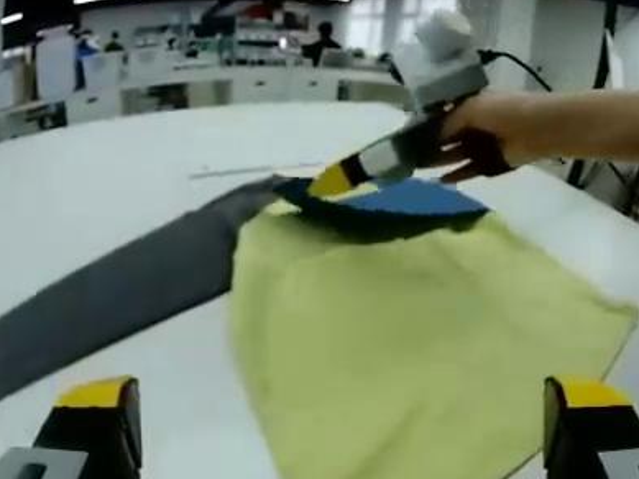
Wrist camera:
Prompt: What is the distance between the camera and the dark grey template at <96, 299>, in centimeters? Digits only.
Response: 25

Prompt: Tell me how far into the scene pixel <524, 18> sits, measured from the camera. Use centimeters. Digits only.
Response: 335

Prompt: Find the distance between the yellow-and-blue T-shirt at <408, 325> and the camera. Use centimeters. Digits only.
Response: 26

